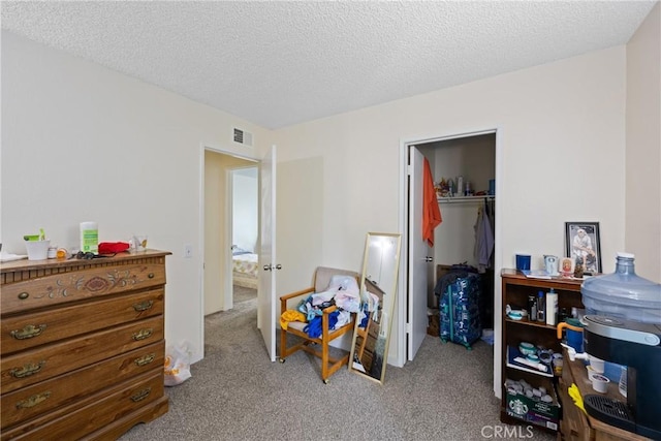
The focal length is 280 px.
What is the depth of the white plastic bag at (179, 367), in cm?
233.2
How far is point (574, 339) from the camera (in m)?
1.482
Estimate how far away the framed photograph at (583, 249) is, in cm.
184.8
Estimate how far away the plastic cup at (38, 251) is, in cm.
156.8
